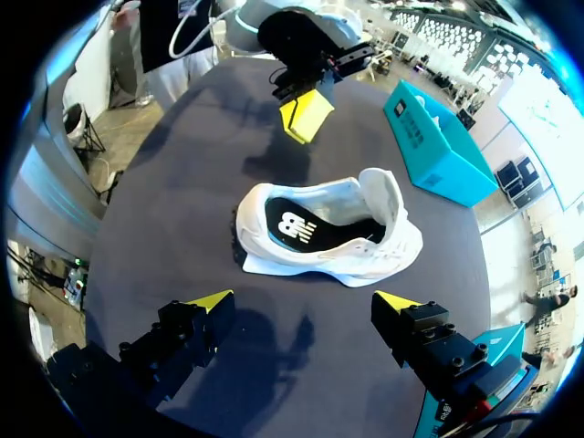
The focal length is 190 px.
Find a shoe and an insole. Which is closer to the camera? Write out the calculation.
Shoe: pixel (345, 228), depth ≈ 24.6 cm
Insole: pixel (297, 228), depth ≈ 21.4 cm
Depths: 21.4 < 24.6
Closer: insole
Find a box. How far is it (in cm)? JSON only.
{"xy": [447, 164], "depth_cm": 32.6}
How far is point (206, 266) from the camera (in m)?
0.235
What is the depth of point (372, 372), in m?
0.221
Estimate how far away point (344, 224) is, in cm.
24.6
